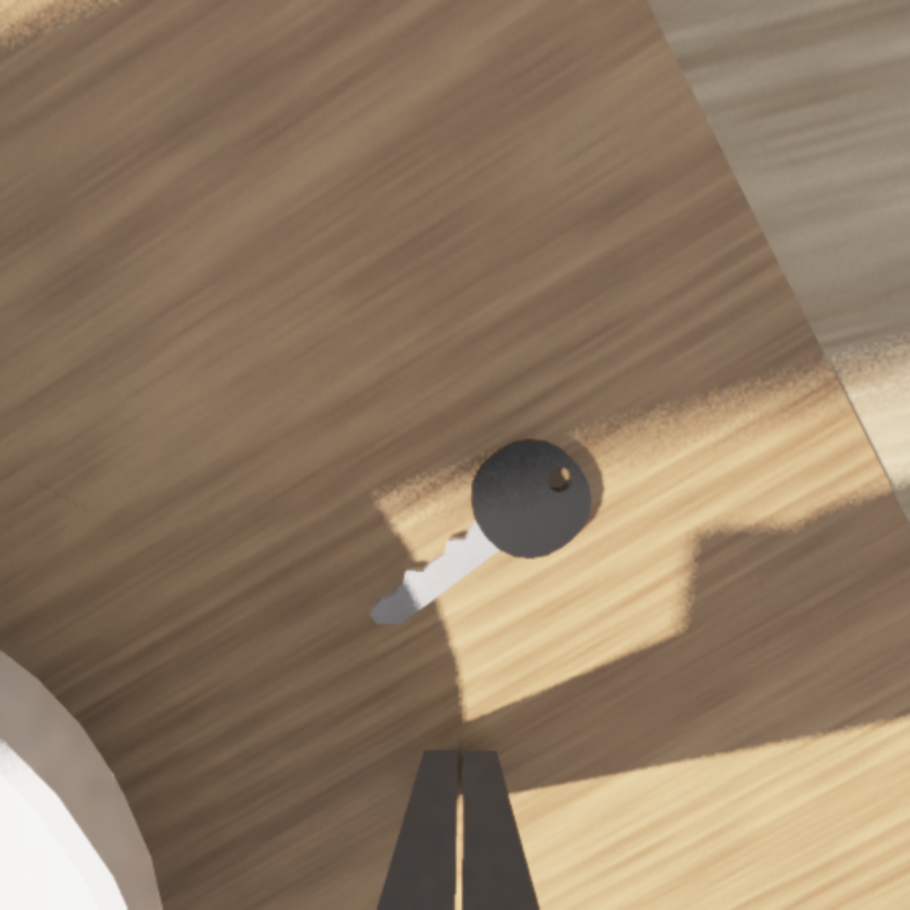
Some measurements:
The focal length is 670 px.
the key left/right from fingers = 7 millimetres right
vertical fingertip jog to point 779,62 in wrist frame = 117 millimetres up
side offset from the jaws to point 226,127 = 35 millimetres left
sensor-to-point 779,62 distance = 102 millimetres
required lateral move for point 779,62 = right
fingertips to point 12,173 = 121 millimetres
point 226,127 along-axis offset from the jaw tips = 8 millimetres
